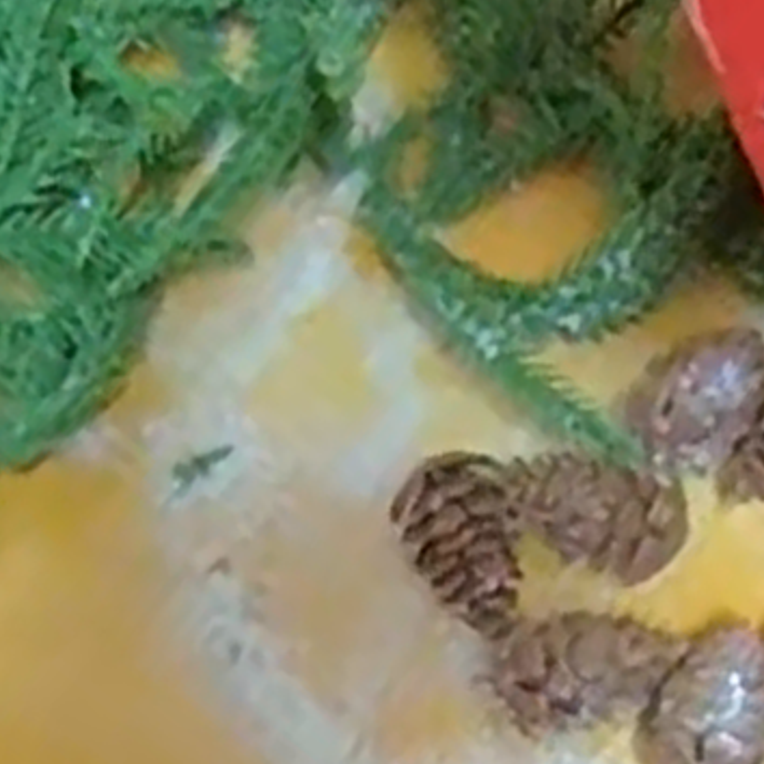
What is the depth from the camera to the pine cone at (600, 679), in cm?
31.3
